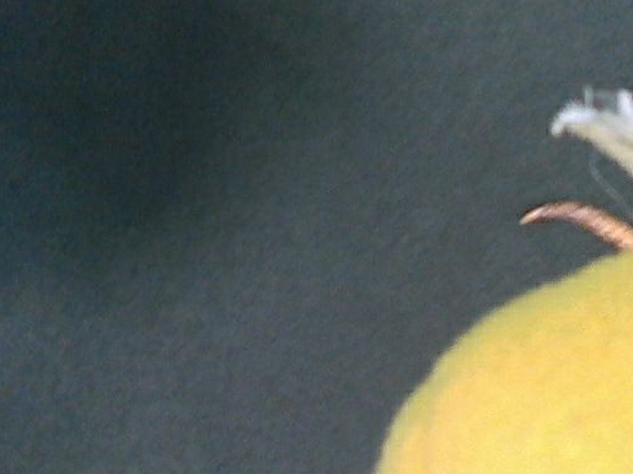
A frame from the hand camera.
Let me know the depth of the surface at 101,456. 22.4 cm
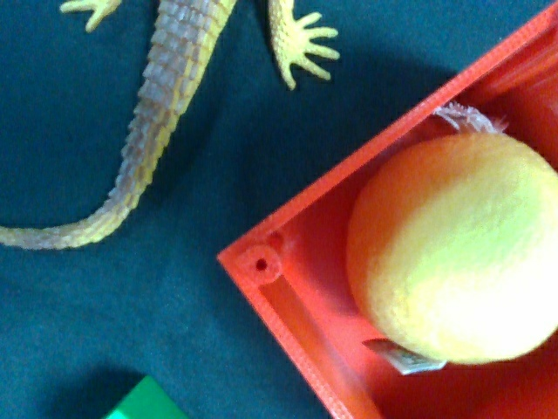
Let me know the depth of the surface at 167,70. 18.0 cm
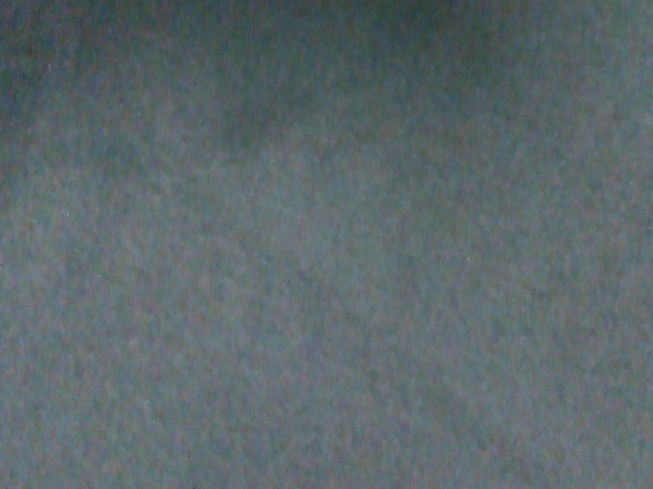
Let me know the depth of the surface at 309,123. 19.2 cm
